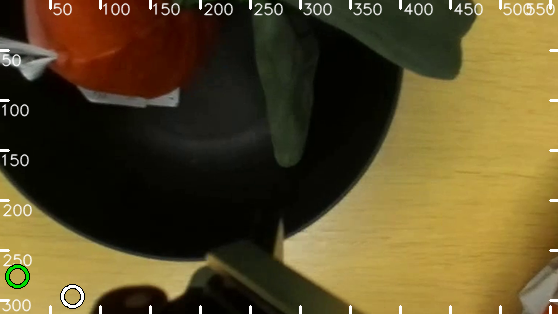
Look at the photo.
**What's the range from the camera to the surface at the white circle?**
30.7 centimetres

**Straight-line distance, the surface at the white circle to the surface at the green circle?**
2.9 centimetres

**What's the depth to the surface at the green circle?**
30.1 centimetres

